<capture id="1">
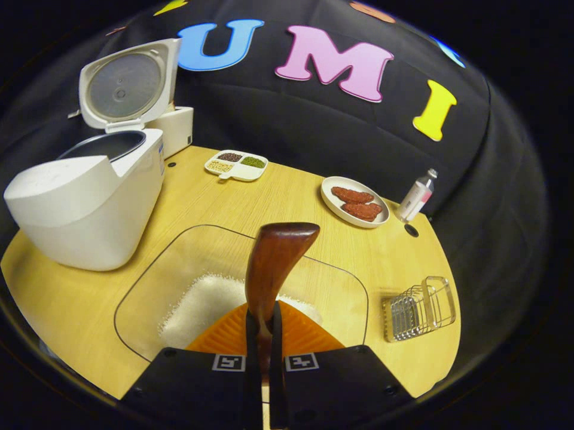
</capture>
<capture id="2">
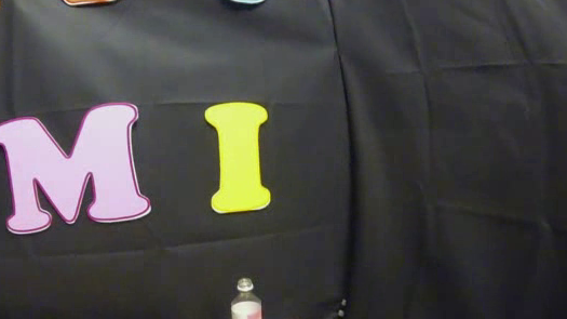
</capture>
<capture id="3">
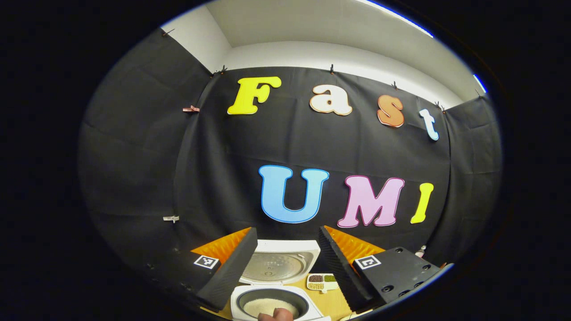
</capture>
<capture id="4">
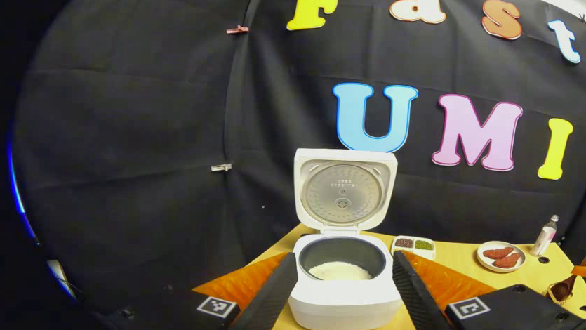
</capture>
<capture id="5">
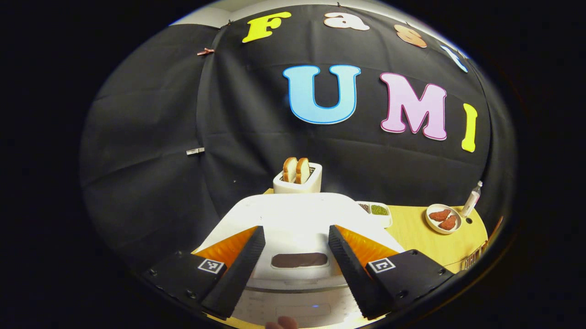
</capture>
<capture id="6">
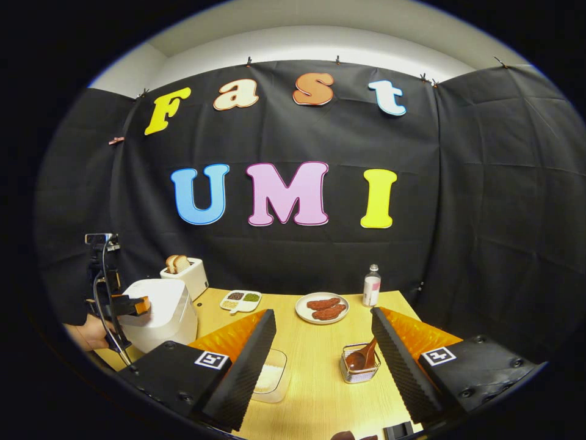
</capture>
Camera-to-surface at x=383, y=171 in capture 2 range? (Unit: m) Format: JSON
{"result_m": 0.953}
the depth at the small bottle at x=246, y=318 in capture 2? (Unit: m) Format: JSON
{"result_m": 0.586}
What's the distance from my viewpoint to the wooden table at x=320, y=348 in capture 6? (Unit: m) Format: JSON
{"result_m": 0.449}
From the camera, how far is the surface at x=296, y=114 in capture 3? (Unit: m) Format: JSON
{"result_m": 0.701}
